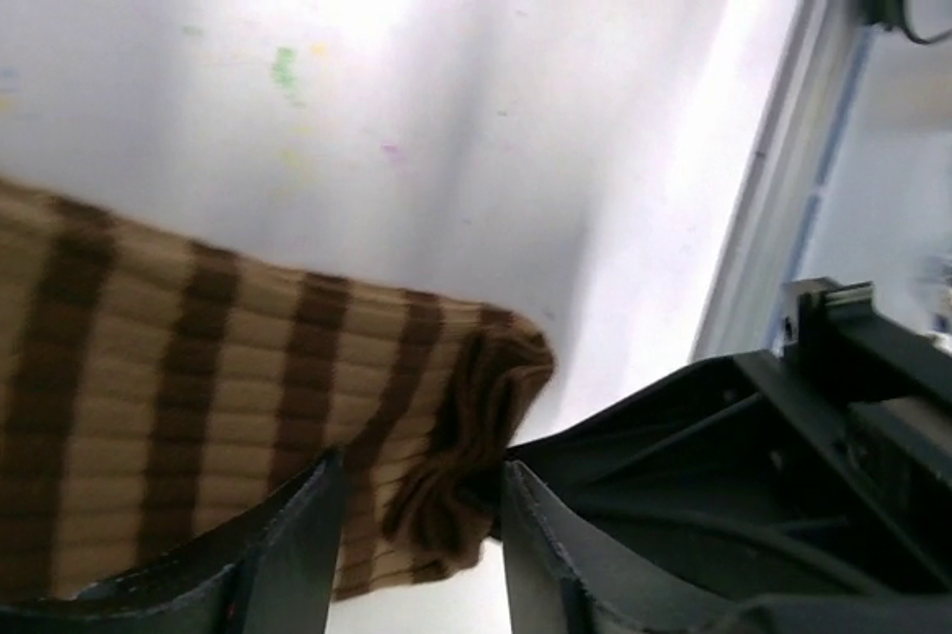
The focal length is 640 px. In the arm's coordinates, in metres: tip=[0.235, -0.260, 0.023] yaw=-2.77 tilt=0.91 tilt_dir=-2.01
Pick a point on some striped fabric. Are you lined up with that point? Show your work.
Striped fabric: at (131, 376)
Going straight down, the gripper lands at: (385, 456)
Error right in the image ≈ -0.057 m
Error up in the image ≈ 0.031 m
Image right, in the arm's axes = (cos(yaw), sin(yaw)) = (cos(-2.77), sin(-2.77)) = (-0.932, -0.363)
Image up, in the arm's axes = (-sin(yaw), cos(yaw)) = (0.363, -0.932)
Move = error right * image right + error up * image up = -0.057 * (-0.932, -0.363) + 0.031 * (0.363, -0.932) = (0.064, -0.008) m
New position = tip + move = (0.235, -0.260) + (0.064, -0.008) = (0.299, -0.268) m
Length of the move = sqrt(0.064^2 + (-0.008)^2) = 0.064 m
Lined up (within 0.02 m)? 0.064 >= 0.02, so no
